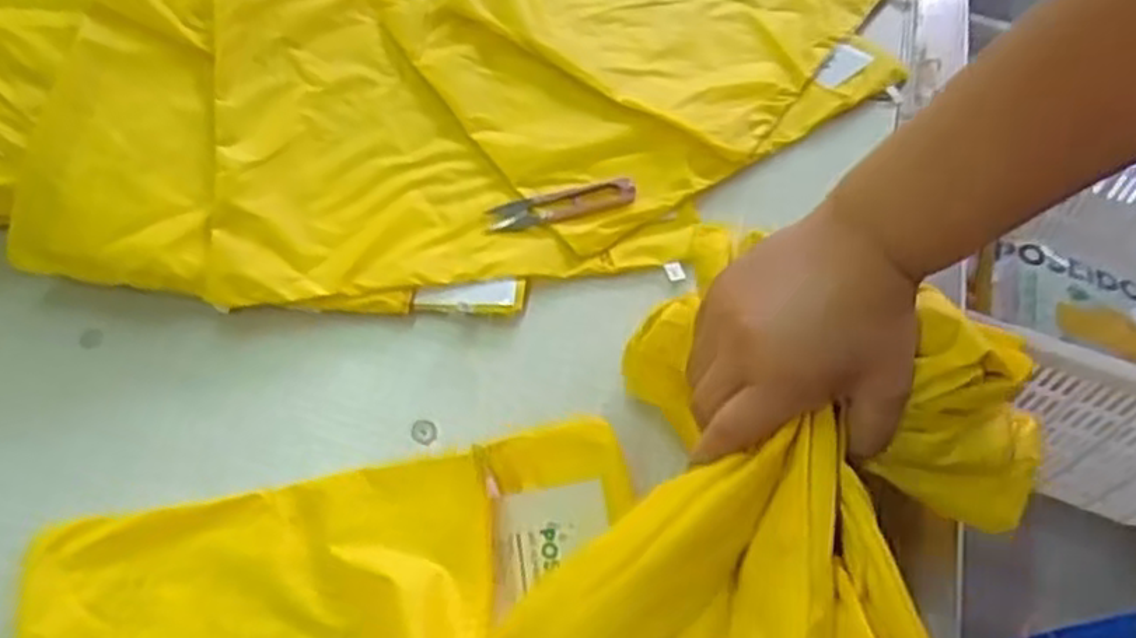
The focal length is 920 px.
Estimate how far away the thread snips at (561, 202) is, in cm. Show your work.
Edges: (486, 223), (636, 189)
Actual size ~ 10.3 cm
Apparent size = sqrt((636 - 486)**2 + (223 - 189)**2) = 154 px
Depth = focal length * actual size / apparent size = 920 * 10.3 / 154 = 61.5 cm
